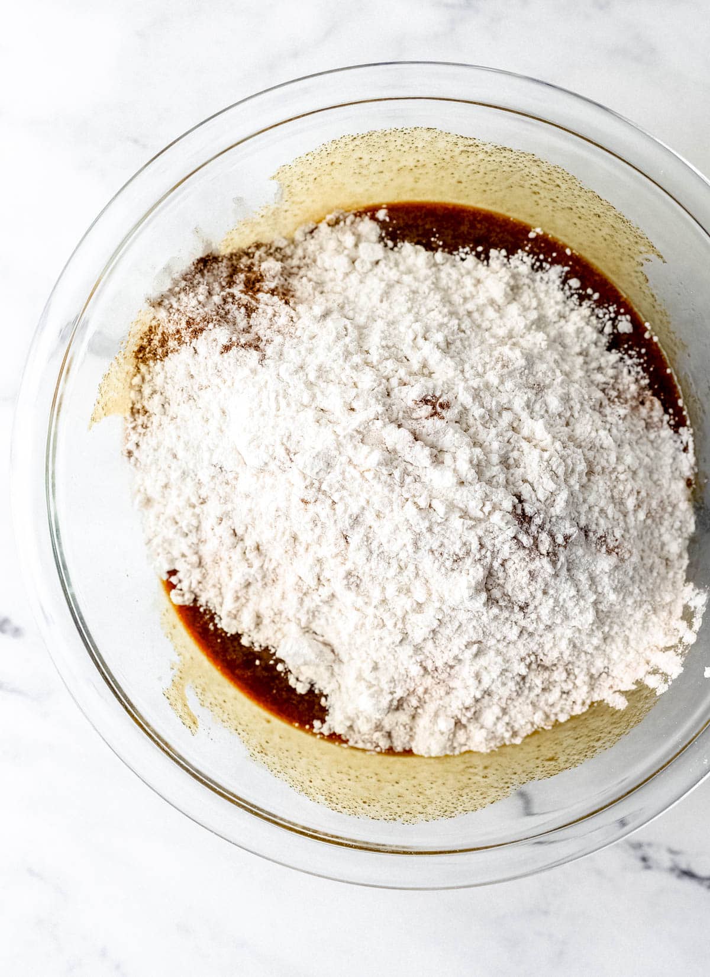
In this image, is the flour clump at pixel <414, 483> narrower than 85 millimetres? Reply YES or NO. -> NO
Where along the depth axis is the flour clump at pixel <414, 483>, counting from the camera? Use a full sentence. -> The estimated depth of the flour clump at pixel <414, 483> from the camera is 306 millimetres.
